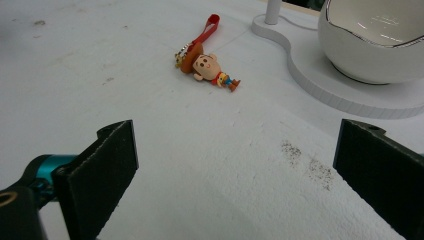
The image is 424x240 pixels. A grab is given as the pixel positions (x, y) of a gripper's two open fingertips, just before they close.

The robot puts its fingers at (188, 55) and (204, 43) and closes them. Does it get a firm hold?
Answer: No

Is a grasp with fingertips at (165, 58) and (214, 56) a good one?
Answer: Yes

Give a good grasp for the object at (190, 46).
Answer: [[160, 61], [227, 58]]

